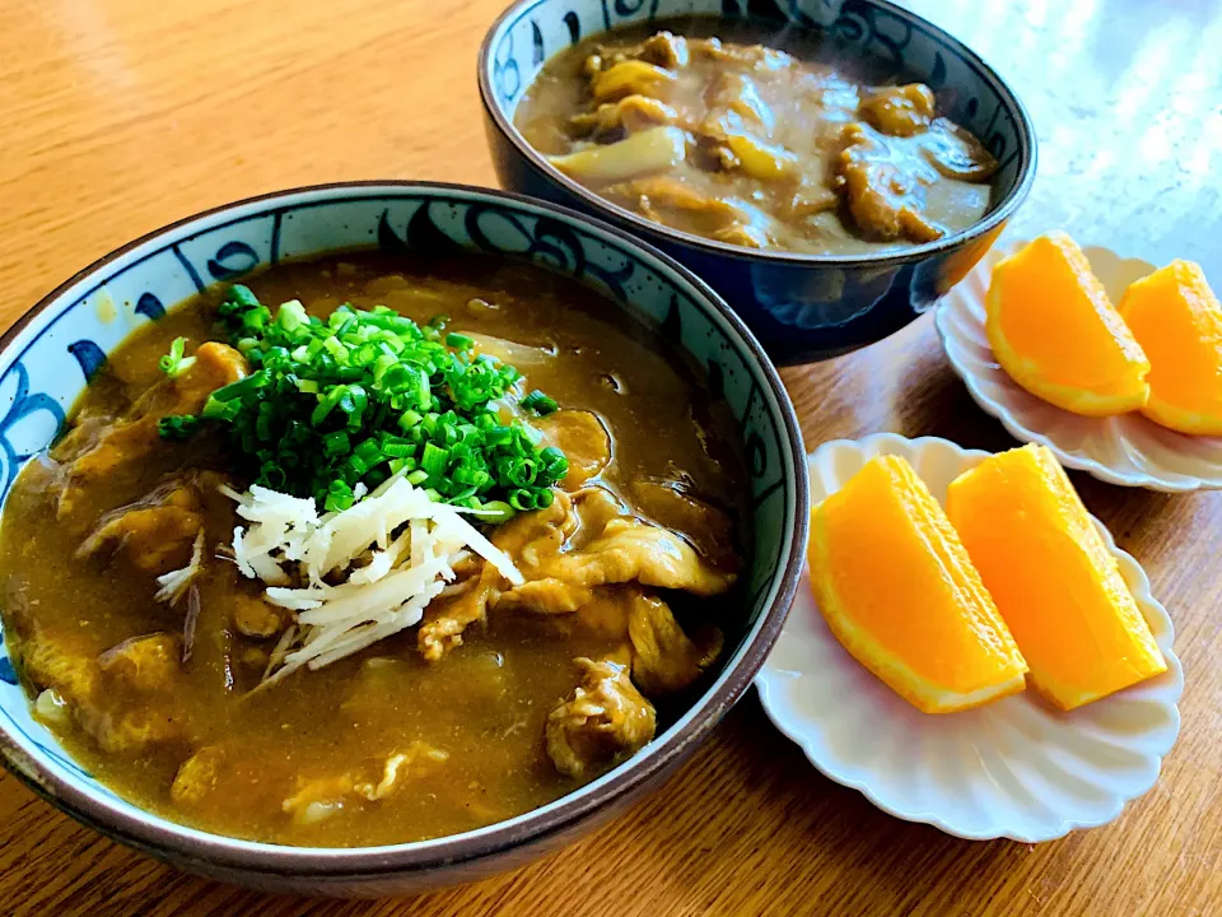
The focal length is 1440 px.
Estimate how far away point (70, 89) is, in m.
0.493
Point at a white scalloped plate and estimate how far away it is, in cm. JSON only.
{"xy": [969, 746], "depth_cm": 35.4}
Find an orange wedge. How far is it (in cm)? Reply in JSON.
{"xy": [1053, 578], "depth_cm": 37.0}
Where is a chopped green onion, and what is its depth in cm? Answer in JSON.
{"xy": [372, 408], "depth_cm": 32.3}
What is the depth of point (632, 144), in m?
0.429
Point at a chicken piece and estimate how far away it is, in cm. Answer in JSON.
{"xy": [607, 559], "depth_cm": 32.1}
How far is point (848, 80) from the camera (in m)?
0.482
